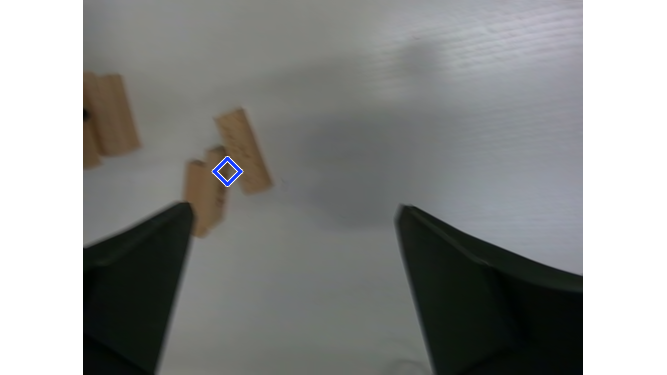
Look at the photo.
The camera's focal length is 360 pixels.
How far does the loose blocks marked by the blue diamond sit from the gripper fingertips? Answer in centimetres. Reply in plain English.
Roughly 19.3 centimetres.

